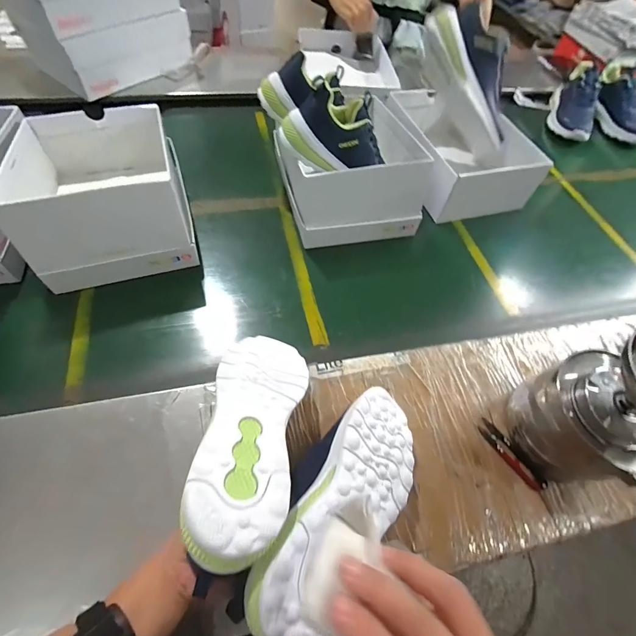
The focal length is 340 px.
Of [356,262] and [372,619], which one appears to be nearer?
[372,619]

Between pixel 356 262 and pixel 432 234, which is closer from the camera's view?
pixel 356 262

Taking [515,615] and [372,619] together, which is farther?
[515,615]

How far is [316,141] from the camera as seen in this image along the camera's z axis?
549mm

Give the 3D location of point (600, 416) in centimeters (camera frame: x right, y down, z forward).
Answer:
(30.1, 10.5, 36.3)

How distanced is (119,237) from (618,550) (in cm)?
144.2

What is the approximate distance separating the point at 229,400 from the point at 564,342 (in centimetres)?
53.5

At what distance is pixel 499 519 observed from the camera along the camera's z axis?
1.346 feet

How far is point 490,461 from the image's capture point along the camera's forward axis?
442 millimetres

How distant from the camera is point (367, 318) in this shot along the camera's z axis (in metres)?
0.566

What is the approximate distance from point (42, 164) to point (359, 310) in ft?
2.052

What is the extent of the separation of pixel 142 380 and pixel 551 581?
4.156ft

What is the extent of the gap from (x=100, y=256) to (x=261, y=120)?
0.555 m

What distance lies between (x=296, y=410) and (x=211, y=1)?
1.651m

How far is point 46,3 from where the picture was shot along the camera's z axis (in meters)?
0.654

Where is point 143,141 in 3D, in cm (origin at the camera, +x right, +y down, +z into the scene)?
(-36.4, -36.8, 71.3)

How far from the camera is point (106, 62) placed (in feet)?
2.604

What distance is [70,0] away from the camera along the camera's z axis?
0.684 metres

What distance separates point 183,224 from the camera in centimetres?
53.3

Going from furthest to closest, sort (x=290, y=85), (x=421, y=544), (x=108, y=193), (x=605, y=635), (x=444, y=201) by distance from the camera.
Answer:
1. (x=605, y=635)
2. (x=444, y=201)
3. (x=290, y=85)
4. (x=108, y=193)
5. (x=421, y=544)

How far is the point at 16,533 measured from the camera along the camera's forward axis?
0.379m

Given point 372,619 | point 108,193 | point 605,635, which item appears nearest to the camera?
point 372,619

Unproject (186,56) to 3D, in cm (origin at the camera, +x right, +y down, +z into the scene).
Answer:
(-35.3, -70.1, 91.9)
